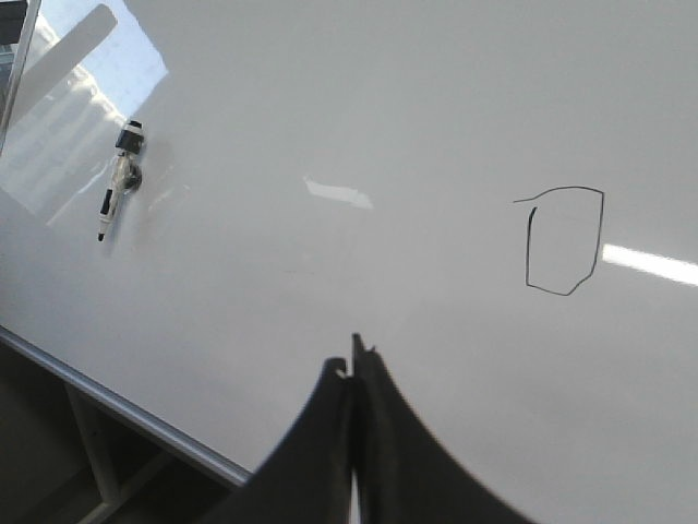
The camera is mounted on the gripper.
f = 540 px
| depth of pixel 91,206 | 648 millimetres |
| relative depth pixel 346,80 wrt pixel 543,64 | 80 millimetres |
| pixel 95,221 vs pixel 382,170 closest | pixel 382,170 |
| pixel 369,132 camera range | 483 millimetres |
| pixel 543,64–pixel 382,170 distance | 152 millimetres |
| camera depth of pixel 211,57 | 579 millimetres |
| pixel 211,57 distance from pixel 369,132 | 216 millimetres |
